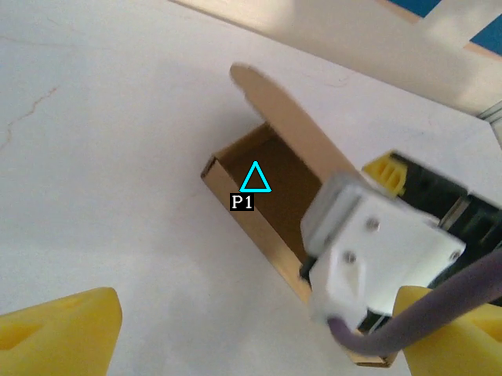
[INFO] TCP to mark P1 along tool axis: 29.6 cm
